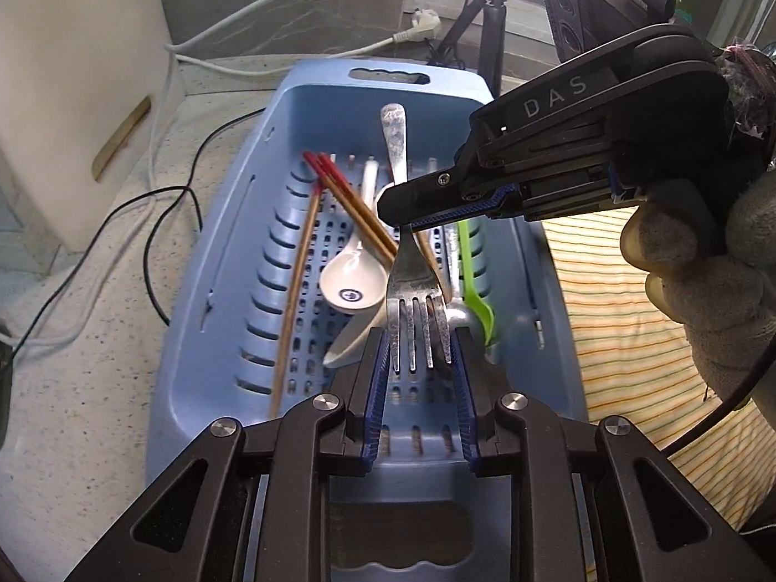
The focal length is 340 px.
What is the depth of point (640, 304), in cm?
23.0
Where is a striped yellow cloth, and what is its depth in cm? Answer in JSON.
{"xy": [636, 366], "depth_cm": 19.3}
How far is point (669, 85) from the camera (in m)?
0.062
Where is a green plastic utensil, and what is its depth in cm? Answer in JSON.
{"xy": [476, 299], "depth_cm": 22.3}
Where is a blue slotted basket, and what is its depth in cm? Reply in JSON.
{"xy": [221, 341], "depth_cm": 14.7}
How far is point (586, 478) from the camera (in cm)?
6.4
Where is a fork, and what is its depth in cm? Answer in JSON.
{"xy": [412, 286], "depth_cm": 14.8}
